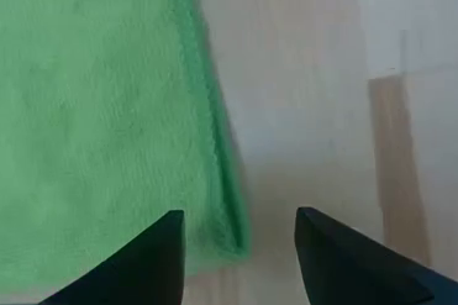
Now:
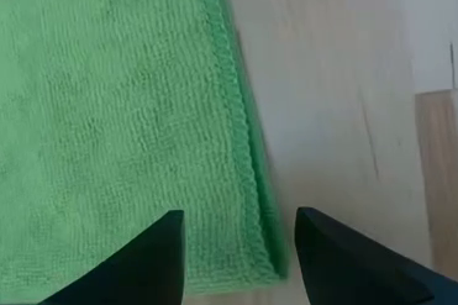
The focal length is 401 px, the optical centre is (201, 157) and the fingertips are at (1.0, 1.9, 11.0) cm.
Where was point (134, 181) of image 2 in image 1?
[104, 166]
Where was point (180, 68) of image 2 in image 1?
[147, 56]
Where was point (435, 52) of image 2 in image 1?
[385, 40]
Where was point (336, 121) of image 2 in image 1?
[296, 108]
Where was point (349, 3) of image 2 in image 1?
out of view
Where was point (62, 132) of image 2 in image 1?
[32, 119]
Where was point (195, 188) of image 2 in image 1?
[163, 171]
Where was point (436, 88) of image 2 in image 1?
[387, 74]
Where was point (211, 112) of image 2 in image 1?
[177, 98]
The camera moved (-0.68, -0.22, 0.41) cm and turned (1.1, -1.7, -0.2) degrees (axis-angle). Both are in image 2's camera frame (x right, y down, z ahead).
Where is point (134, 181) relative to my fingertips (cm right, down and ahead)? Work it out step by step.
Match in image 1: (104, 166)
Lens distortion: small
With the camera's turn undone = (104, 166) rotated by (-1.1, 1.7, 0.2) degrees = (116, 173)
Parallax in x = 116 − 134 = -18 px
Pixels from centre = 116 − 201 = -85 px
Depth = (focal length × move right − pixels from centre × move ahead) ÷ parallax = (401 × (-0.68) − (-85) × 0.41) ÷ (-18) = (-272.68 − (-34.85)) ÷ (-18) = -237.83 ÷ (-18) = 13.2 cm
Right of the camera = (x − centre x) × depth ÷ focal length = (134 − 201) × 13.2 ÷ 401 = -2.2 cm
Down from the camera = (y − centre y) × depth ÷ focal length = (181 − 157) × 13.2 ÷ 401 = 0.8 cm
Offset = (right, down, depth) − fingertips = (-2.2, 0.8, 13.2) − (1.0, 1.9, 11.0) = (-3.2, -1.1, 2.2) cm
If I closed now, would that point be between the fingertips? no
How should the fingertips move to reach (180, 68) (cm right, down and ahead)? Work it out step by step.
Match in image 1: (147, 56)
Lens distortion: small
With the camera's turn undone = (147, 56) rotated by (-1.1, 1.7, 0.2) degrees = (160, 64)
Parallax in x = 160 − 180 = -20 px
Pixels from centre = 160 − 201 = -41 px
Depth = (focal length × move right − pixels from centre × move ahead) ÷ parallax = (401 × (-0.68) − (-41) × 0.41) ÷ (-20) = (-272.68 − (-16.81)) ÷ (-20) = -255.87 ÷ (-20) = 12.8 cm
Right of the camera = (x − centre x) × depth ÷ focal length = (180 − 201) × 12.8 ÷ 401 = -0.7 cm
Down from the camera = (y − centre y) × depth ÷ focal length = (68 − 157) × 12.8 ÷ 401 = -2.8 cm
Offset = (right, down, depth) − fingertips = (-0.7, -2.8, 12.8) − (1.0, 1.9, 11.0) = (-1.7, -4.7, 1.8) cm
If I closed now, would that point be between the fingertips? no
